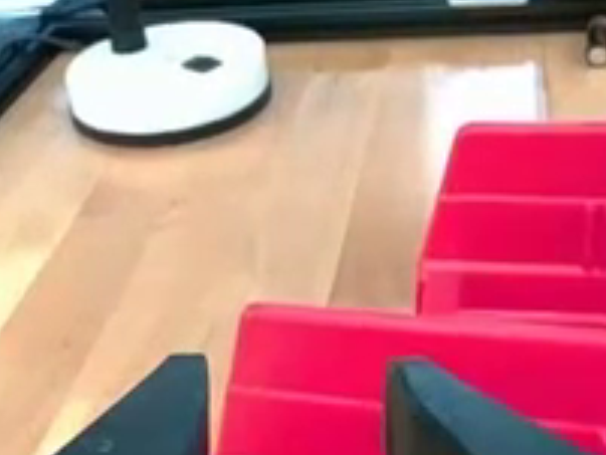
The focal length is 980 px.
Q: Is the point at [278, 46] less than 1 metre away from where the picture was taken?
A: yes
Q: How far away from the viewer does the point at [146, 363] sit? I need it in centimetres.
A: 39.4
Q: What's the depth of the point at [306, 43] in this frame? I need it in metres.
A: 0.667
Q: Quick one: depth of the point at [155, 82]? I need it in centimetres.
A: 57.7
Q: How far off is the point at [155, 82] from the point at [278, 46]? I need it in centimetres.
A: 12.1
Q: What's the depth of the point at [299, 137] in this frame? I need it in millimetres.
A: 555
